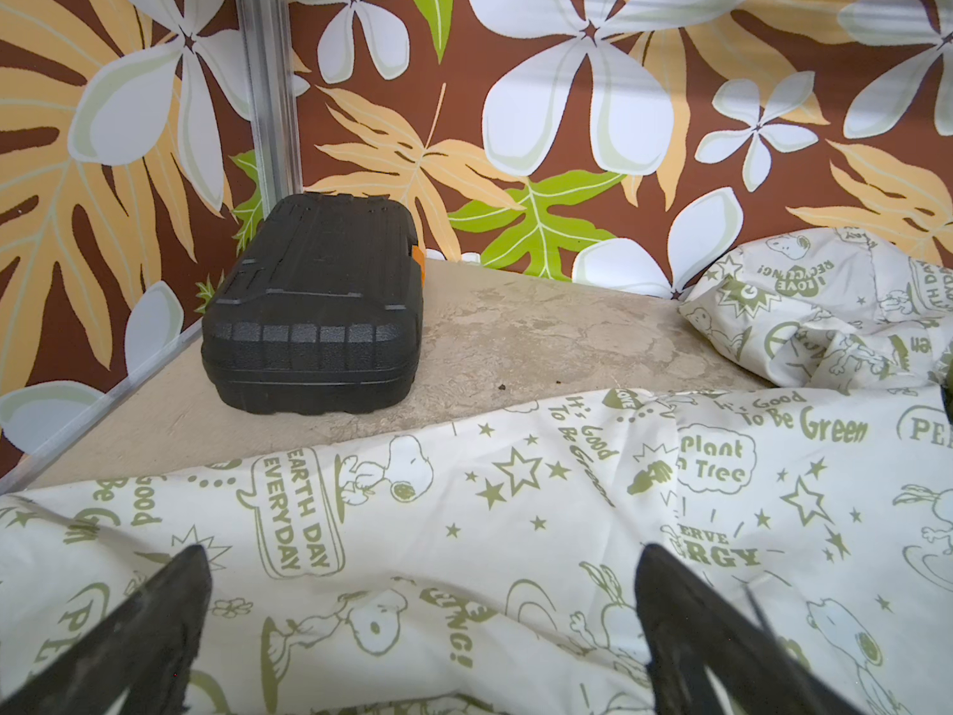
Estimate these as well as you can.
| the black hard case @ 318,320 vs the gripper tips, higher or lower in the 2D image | higher |
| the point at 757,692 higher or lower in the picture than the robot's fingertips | lower |
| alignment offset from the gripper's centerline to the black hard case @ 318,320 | left 6.3 centimetres and down 2.5 centimetres |
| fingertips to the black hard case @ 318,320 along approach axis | 17.0 centimetres |
